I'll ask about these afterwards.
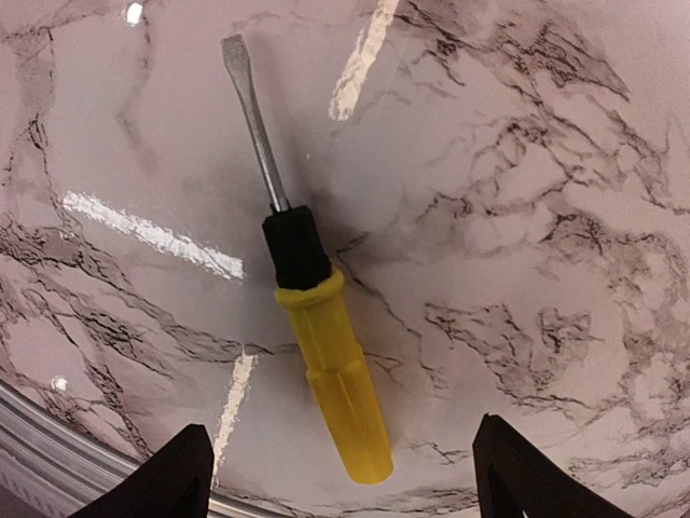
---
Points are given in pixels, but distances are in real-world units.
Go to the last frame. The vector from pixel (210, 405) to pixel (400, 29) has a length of 0.138 metres.
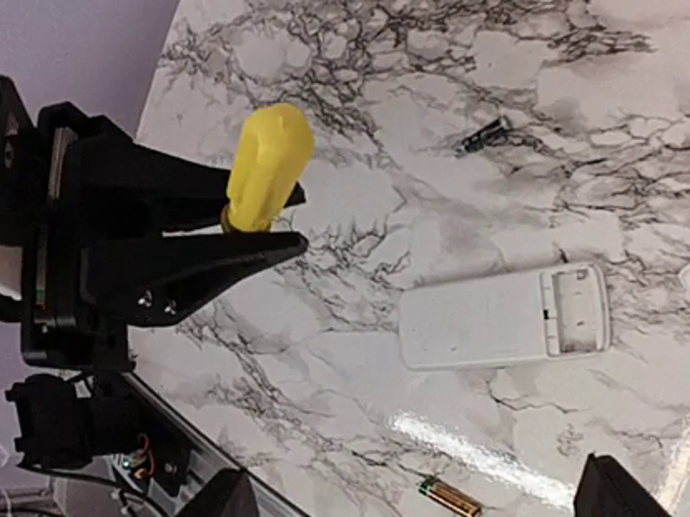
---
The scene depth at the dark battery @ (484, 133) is 0.349 metres.
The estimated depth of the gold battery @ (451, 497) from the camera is 0.343 metres.
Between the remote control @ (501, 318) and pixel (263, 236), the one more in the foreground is pixel (263, 236).
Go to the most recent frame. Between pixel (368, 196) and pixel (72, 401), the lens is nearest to pixel (368, 196).
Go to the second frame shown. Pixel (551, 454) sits 0.311 metres from the camera.
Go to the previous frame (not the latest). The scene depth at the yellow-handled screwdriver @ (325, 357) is 0.098 metres.
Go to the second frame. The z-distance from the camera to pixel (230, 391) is 0.492 metres.
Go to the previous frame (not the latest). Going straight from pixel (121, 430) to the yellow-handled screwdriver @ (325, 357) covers 0.109 metres.
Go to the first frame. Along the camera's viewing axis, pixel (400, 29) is 0.088 metres out.
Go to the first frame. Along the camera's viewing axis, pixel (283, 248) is 0.092 metres out.
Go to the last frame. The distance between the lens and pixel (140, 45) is 0.683 metres.
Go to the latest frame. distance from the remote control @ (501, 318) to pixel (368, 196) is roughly 0.142 metres
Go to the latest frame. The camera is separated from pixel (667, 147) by 0.281 metres.
